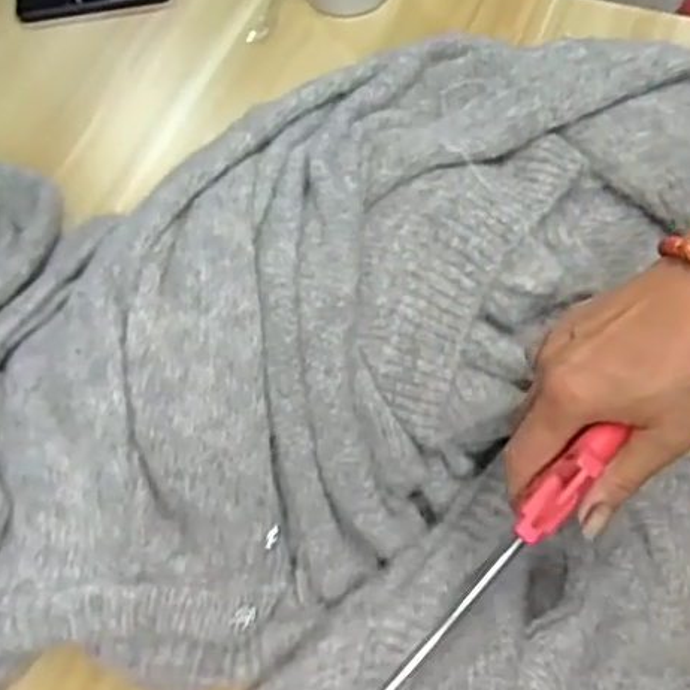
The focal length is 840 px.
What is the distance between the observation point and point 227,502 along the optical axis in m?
0.45

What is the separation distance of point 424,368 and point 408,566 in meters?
0.12

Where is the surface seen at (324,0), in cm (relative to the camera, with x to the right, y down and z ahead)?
(-1.9, -33.1, 80.2)

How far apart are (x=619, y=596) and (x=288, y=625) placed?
0.20 meters

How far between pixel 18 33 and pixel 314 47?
289mm

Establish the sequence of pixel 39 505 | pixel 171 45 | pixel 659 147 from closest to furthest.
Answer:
pixel 39 505, pixel 659 147, pixel 171 45

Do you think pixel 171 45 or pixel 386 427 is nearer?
pixel 386 427

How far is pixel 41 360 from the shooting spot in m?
0.53

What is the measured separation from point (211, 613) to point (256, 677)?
6.3cm

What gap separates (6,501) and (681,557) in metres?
0.40

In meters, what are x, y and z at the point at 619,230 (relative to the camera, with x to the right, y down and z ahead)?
(0.172, -0.072, 0.523)

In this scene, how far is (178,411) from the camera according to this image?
45.3 cm

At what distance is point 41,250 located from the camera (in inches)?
23.38

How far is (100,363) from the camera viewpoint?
45.2cm

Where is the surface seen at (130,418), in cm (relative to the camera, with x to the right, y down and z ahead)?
(-11.7, 4.0, 45.9)

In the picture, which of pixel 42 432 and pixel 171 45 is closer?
pixel 42 432

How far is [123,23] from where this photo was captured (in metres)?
0.82

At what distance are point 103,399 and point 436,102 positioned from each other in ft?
0.97

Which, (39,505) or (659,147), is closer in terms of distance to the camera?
(39,505)

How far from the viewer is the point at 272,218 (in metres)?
0.48

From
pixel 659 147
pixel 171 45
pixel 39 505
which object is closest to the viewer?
pixel 39 505

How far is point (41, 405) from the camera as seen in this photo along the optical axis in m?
0.48

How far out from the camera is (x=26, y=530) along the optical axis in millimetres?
469
